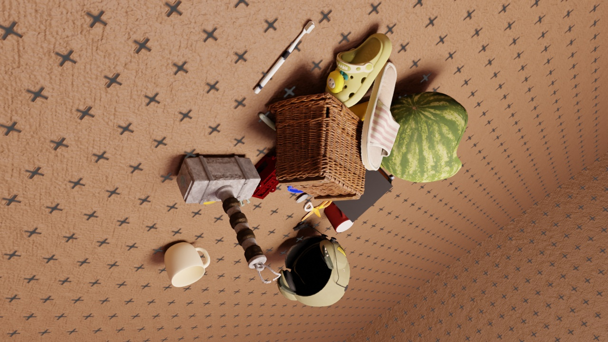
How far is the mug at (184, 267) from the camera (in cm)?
121.4
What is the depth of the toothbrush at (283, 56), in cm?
88.3
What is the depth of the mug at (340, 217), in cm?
145.3
